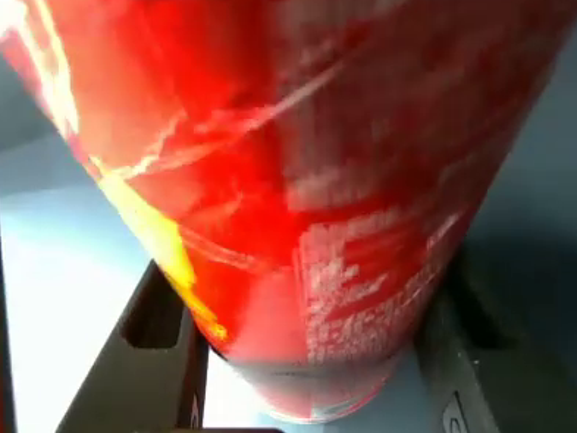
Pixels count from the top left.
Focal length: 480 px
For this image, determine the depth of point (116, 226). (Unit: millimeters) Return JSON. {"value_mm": 230}
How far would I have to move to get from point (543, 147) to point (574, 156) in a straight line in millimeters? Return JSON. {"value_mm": 13}
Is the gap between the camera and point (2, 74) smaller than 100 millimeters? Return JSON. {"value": false}
